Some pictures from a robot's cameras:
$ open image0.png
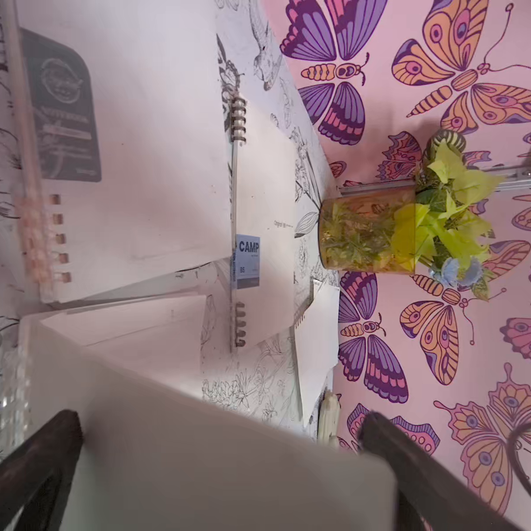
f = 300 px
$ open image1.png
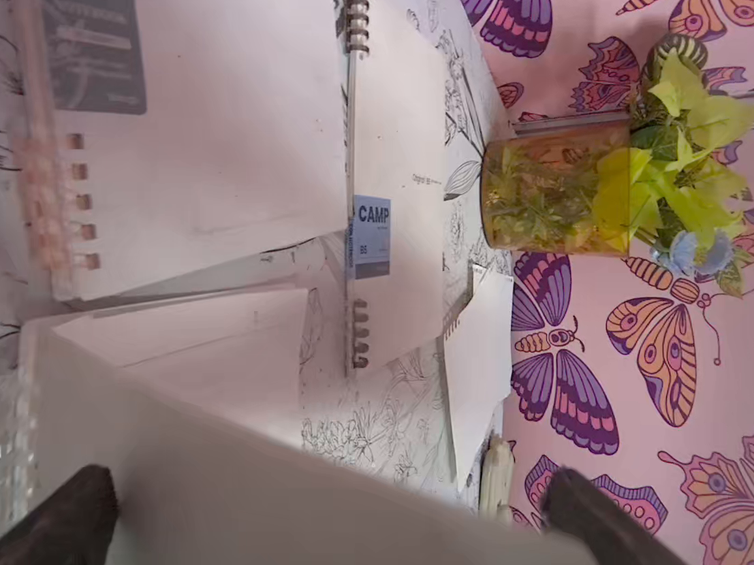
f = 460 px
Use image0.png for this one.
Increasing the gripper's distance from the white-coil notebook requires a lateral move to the right.
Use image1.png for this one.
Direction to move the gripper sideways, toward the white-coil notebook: left.
